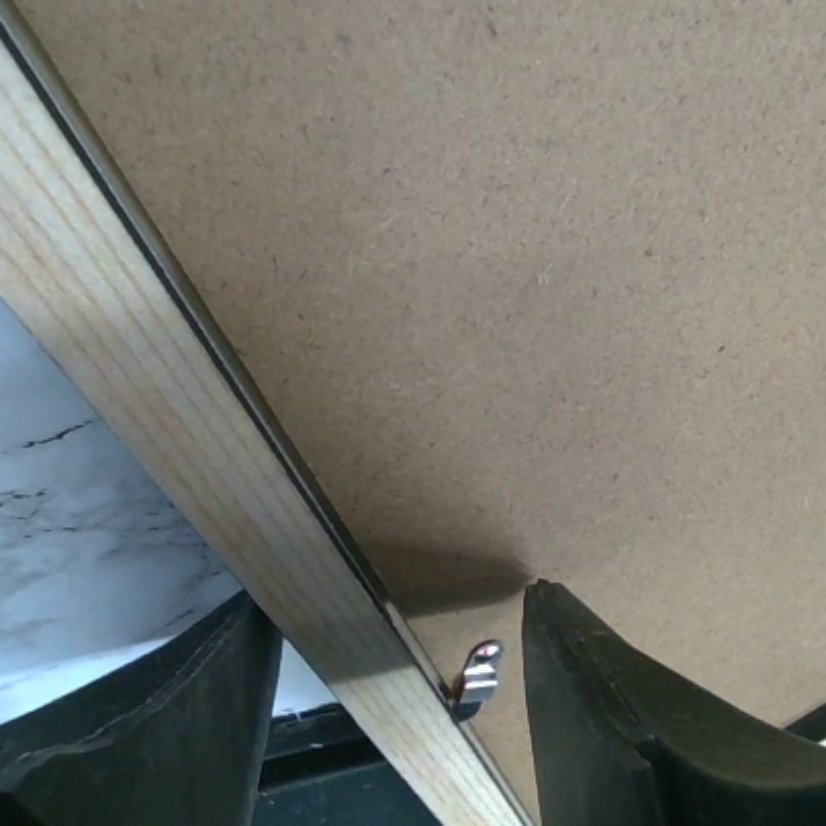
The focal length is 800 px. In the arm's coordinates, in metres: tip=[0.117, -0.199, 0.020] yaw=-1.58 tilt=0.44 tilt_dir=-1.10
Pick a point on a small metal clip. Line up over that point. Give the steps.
Small metal clip: at (473, 685)
Where the gripper would land: (406, 601)
Gap right in the picture: about 0.013 m
Gap up in the picture: about -0.031 m
Picture right, in the arm's axes = (cos(yaw), sin(yaw)) = (cos(-1.58), sin(-1.58)) = (-0.009, -1.000)
Picture up, in the arm's axes = (-sin(yaw), cos(yaw)) = (1.000, -0.009)
Move = gap right * picture right + gap up * picture up = 0.013 * (-0.009, -1.000) + (-0.031) * (1.000, -0.009) = (-0.031, -0.013) m
Target = tip + move = (0.117, -0.199) + (-0.031, -0.013) = (0.086, -0.212) m
Distance to move = sqrt((-0.031)^2 + (-0.013)^2) = 0.034 m
Already lined up (within 0.02 m)? 0.034 >= 0.02, so no
